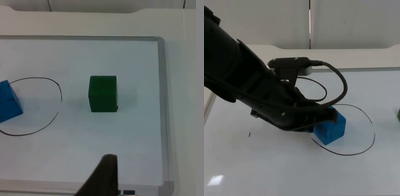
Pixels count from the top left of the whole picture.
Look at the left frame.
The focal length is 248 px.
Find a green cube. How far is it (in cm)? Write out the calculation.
Position in the image: (103, 93)
Opposite edges: (102, 75), (102, 112)
Span in the image = 112 − 75 = 37 px
Physical span ≈ 6.7 cm
Depth = focal length × physical span / span in the image = 248 × 6.7 / 37 = 44.9 cm
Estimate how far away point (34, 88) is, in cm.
51.4
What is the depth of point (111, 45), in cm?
59.4
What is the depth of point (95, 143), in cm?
42.8
